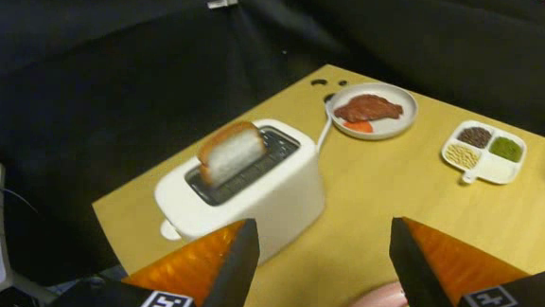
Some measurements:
Operator: how far is it the white toaster @ 271,195 to the pale wooden tabletop @ 374,206
Answer in millimetres.
Robot: Approx. 208 millimetres
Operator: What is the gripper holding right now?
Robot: Nothing, its fingers are open
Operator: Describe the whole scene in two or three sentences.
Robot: A white toaster with a slice of bread sticking out of it stands on a light yellowish table, in front of a dark cloth backdrop. Behind it is a round plate holding a piece of reddish meat-like food, and to the right is a small divided white dish with different coloured fillings. Two gripper fingers with orange inner parts reach in from the bottom, and the edge of a pinkish object shows between them.
Operator: Need the closer of the divided dish @ 483,152 and the surface at 73,176 to the camera.
Robot: The divided dish @ 483,152
Operator: Please estimate how far the upright bread slice @ 229,152 lies from the divided dish @ 483,152. Answer in millimetres.
Robot: Approx. 455 millimetres
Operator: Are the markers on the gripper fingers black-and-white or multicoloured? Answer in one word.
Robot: Black-and-white
